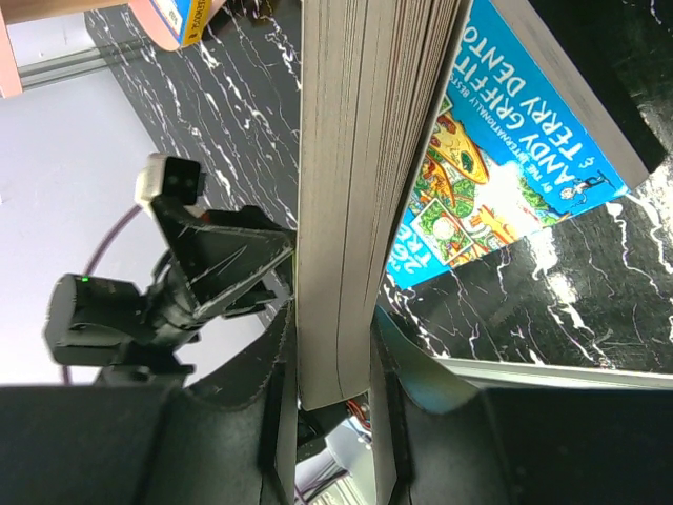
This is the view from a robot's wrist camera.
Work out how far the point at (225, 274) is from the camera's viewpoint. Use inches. 11
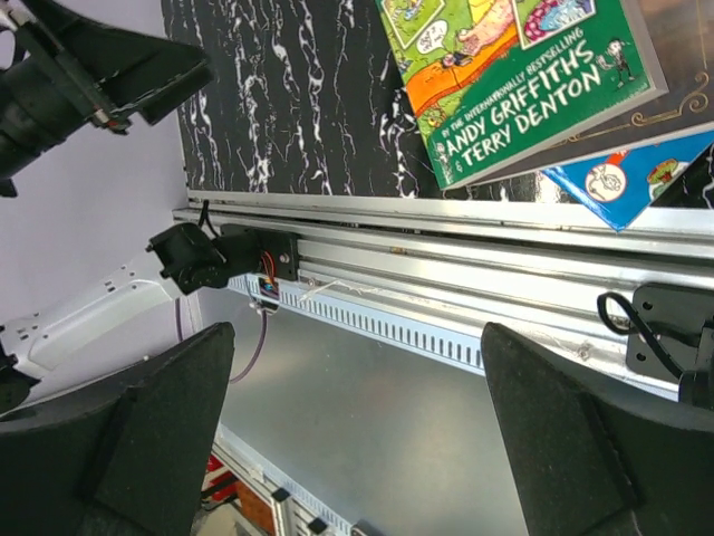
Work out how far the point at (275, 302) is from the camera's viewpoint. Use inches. 27
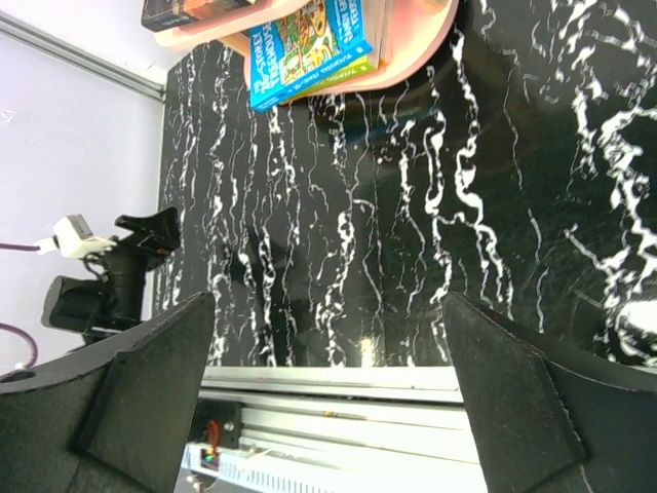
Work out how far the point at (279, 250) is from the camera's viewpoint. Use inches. 24
